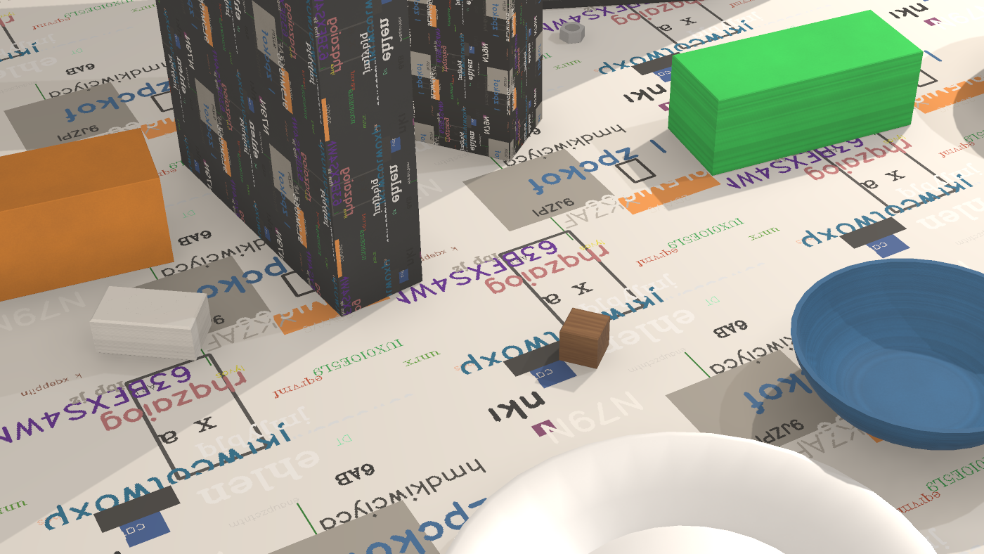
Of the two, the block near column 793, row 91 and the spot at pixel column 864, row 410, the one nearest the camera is the spot at pixel column 864, row 410.
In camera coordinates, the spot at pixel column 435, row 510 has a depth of 78.0 centimetres.
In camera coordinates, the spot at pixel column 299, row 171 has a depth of 86.9 centimetres.
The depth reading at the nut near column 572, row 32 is 113.3 centimetres.
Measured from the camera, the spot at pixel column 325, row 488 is 79.3 centimetres away.
